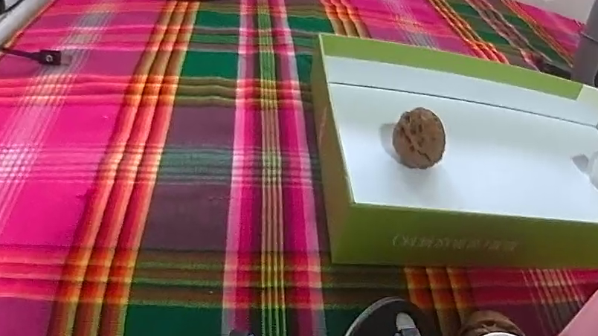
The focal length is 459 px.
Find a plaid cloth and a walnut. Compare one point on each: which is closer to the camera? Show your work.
Plaid cloth: pixel (99, 241), depth ≈ 17.7 cm
Walnut: pixel (418, 136), depth ≈ 22.4 cm
Comparison: 17.7 < 22.4
Closer: plaid cloth
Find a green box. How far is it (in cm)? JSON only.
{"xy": [502, 232], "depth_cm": 18.1}
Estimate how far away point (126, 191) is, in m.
0.197
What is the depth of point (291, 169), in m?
0.225
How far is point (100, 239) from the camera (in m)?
0.177
